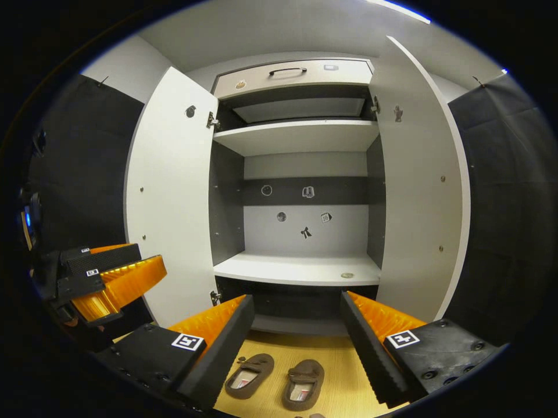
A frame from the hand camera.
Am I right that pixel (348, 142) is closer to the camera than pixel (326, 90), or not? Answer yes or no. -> no
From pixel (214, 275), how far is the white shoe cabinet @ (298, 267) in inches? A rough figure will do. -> 10 in
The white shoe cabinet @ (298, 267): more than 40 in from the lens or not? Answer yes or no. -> no
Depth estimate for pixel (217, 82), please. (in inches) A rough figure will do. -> 18 in
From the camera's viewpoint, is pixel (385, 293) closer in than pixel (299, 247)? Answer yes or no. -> yes
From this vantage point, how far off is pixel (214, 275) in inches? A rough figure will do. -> 19 in
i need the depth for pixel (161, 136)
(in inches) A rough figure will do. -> 12 in
